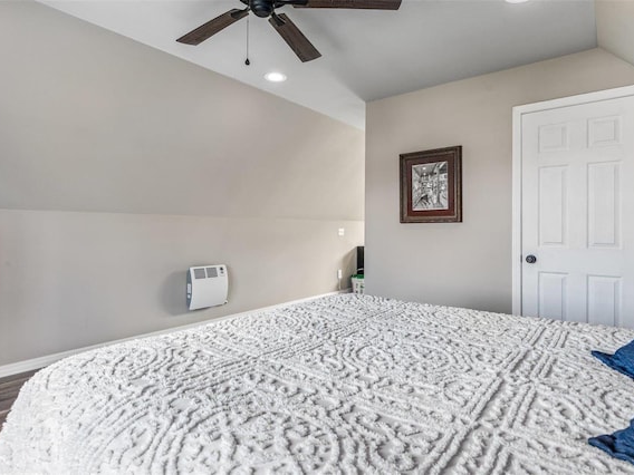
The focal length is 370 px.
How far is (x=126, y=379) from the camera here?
1.07 m

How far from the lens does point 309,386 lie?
3.41 feet

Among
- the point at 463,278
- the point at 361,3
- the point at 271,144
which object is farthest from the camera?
the point at 271,144

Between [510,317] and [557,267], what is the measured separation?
1272 mm

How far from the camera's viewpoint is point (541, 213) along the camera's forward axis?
294cm

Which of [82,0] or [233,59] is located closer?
[82,0]

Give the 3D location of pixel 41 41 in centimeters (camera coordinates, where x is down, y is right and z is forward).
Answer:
(-120, -168, 225)

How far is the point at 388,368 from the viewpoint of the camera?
1.18 m

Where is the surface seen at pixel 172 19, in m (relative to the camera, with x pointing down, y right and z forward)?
(-1.37, -0.91, 2.32)

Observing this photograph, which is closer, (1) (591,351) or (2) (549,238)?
(1) (591,351)

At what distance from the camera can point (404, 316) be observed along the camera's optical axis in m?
1.94

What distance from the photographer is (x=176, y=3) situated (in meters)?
2.15

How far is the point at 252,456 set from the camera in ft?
2.28

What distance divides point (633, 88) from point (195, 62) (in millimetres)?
3178

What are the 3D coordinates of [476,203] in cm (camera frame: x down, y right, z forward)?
(-29, 137, 324)

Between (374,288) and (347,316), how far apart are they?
1981mm

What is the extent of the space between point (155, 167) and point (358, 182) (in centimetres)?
303

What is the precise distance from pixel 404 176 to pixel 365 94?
34.9 inches

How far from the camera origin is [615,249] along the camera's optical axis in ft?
8.74

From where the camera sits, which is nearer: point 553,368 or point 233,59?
point 553,368

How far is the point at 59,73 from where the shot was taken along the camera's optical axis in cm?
241

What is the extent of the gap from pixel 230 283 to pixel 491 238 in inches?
109

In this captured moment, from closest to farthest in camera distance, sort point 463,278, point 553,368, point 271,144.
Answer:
point 553,368 → point 463,278 → point 271,144
